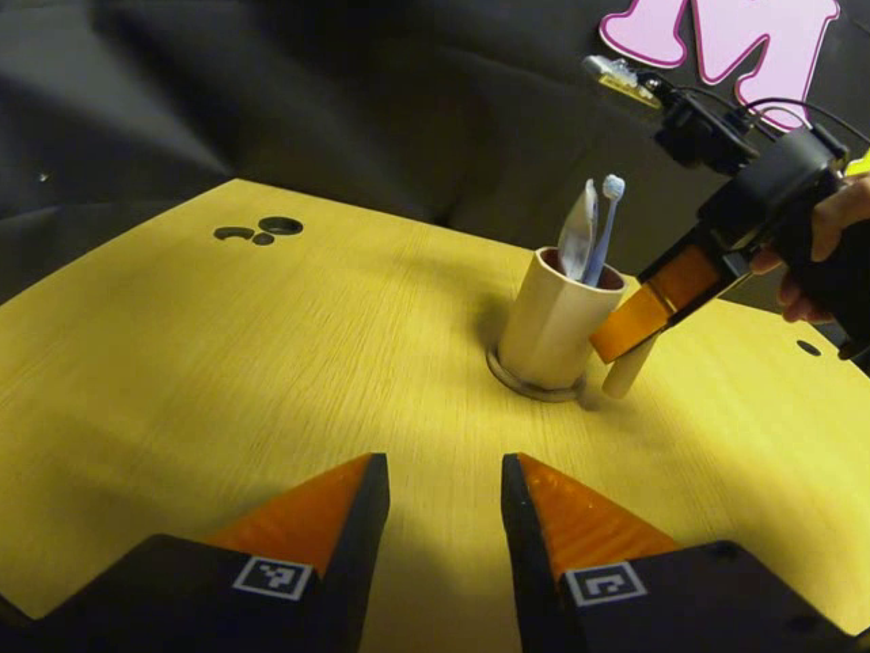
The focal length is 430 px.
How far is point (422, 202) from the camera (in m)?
0.59
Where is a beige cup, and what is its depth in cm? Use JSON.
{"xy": [543, 350], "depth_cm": 31.9}
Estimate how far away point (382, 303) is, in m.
0.39
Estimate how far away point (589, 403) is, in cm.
33.1
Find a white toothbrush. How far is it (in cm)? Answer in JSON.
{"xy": [597, 266], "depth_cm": 30.1}
